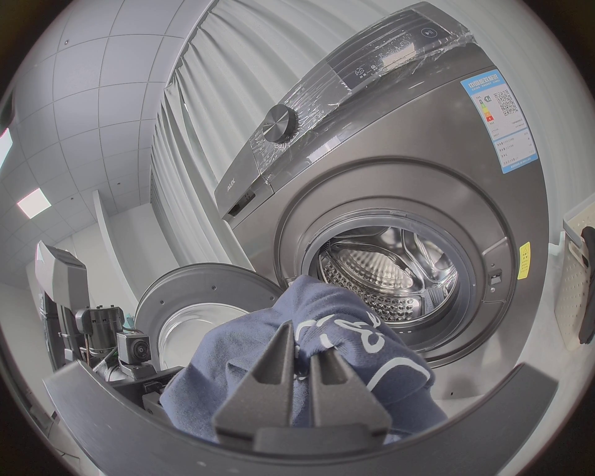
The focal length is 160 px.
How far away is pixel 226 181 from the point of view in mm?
360

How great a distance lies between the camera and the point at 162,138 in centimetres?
146.1

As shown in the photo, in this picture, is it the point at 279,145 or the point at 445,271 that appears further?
the point at 445,271

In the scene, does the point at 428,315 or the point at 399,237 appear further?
the point at 399,237

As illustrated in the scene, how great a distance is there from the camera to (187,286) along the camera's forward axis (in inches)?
11.69

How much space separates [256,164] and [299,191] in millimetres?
101

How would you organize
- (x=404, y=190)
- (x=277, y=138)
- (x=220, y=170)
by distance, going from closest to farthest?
(x=404, y=190)
(x=277, y=138)
(x=220, y=170)

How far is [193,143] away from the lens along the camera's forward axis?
3.846ft

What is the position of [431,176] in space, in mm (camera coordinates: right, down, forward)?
(158, -72, 150)

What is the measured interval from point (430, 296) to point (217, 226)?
152.4cm

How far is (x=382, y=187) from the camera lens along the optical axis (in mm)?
193

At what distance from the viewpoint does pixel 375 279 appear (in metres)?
0.572

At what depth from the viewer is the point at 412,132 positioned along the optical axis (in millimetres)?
138

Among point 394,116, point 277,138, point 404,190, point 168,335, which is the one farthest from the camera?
point 168,335

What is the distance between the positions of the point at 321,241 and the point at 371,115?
201mm

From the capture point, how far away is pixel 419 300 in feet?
1.567

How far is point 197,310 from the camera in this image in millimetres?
300

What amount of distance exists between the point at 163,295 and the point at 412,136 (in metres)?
0.508

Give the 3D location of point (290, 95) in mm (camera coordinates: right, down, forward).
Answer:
(-12, -216, 196)

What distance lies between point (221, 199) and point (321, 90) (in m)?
0.341

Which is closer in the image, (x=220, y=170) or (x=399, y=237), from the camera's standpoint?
(x=399, y=237)

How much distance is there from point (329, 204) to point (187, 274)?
0.320 m

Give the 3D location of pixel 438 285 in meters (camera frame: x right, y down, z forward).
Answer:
(0.484, 0.166, 0.438)
